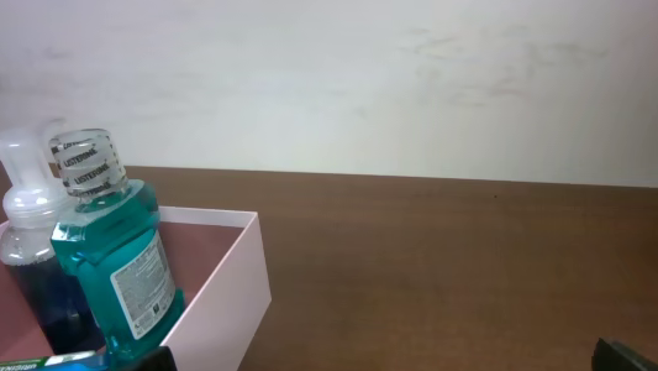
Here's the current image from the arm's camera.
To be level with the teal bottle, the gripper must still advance 140 mm.
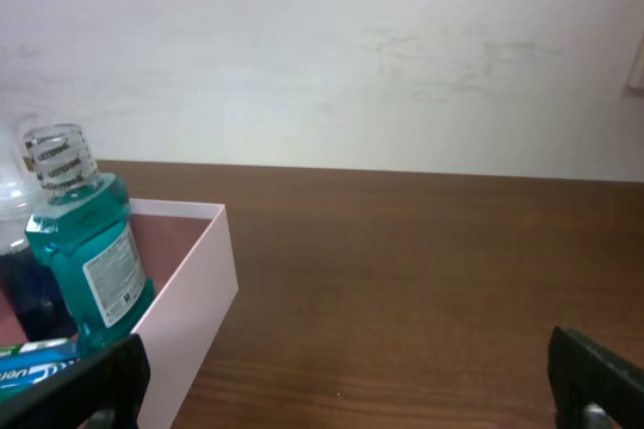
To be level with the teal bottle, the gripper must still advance 141 mm.
